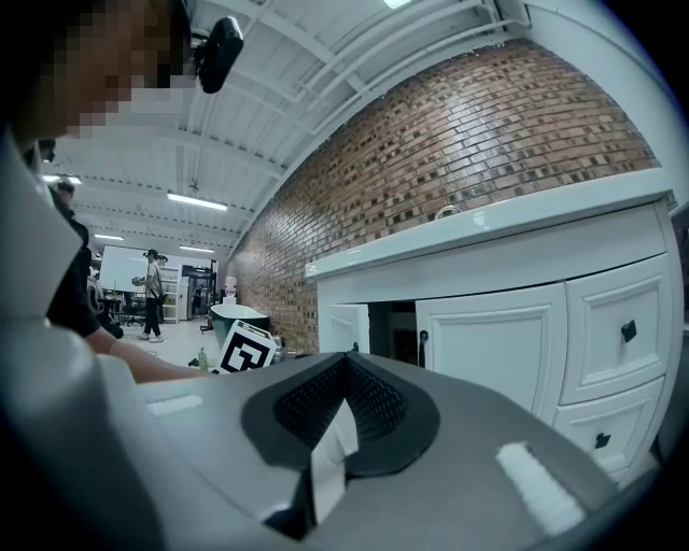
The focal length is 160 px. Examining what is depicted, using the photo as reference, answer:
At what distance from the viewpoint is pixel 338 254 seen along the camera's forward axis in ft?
1.518

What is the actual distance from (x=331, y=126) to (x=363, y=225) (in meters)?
1.401

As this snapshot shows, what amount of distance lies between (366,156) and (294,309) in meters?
1.544

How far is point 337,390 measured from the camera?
94 mm

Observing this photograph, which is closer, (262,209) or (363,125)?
(363,125)

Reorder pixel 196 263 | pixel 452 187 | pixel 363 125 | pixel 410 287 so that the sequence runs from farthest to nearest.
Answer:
pixel 196 263, pixel 363 125, pixel 452 187, pixel 410 287

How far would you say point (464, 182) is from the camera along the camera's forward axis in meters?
0.632

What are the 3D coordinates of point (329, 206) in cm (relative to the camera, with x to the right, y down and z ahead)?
(-13.3, -59.1, 136.0)

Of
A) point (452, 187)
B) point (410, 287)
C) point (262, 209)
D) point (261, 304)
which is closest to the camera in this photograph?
point (410, 287)

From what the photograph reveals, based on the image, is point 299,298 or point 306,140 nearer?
point 299,298

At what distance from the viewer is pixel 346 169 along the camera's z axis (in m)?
1.252

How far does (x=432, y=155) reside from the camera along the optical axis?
29.35 inches

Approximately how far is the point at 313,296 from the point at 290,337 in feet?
2.034

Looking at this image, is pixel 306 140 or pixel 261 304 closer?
pixel 306 140

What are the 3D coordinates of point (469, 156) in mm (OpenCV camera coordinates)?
(640, -601, 603)

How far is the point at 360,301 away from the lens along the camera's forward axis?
17.65 inches

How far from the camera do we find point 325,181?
1445 mm

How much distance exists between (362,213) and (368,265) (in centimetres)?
78.5

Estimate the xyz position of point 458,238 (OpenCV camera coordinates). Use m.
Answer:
(0.202, -0.063, 0.254)

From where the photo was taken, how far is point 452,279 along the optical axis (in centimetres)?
28.7

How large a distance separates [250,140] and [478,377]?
3.008 metres

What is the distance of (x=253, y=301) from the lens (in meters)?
2.617

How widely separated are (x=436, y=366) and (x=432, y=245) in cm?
24.6
